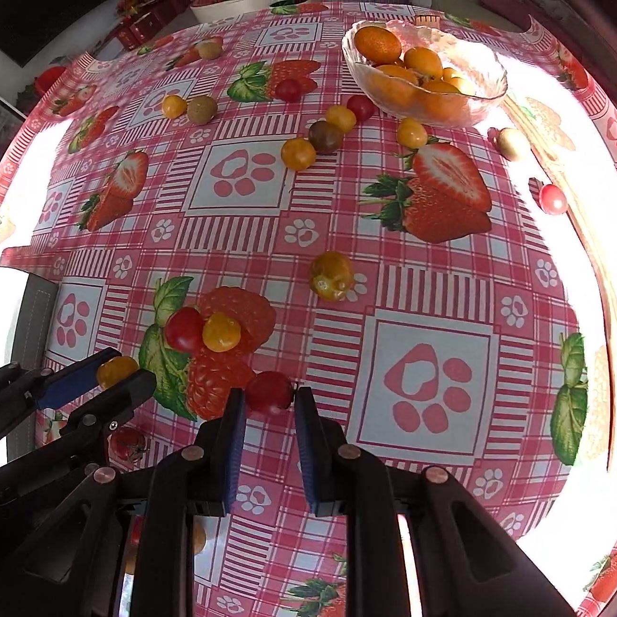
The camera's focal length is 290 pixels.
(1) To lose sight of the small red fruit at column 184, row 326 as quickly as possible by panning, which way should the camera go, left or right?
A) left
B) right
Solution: B
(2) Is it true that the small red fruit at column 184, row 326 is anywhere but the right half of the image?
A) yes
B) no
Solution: A
